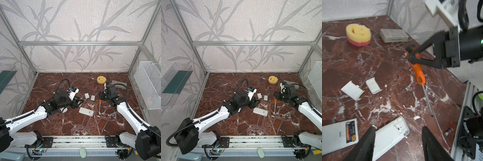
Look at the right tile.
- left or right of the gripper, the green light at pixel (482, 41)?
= right
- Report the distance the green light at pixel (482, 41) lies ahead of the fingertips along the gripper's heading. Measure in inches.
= 4.1
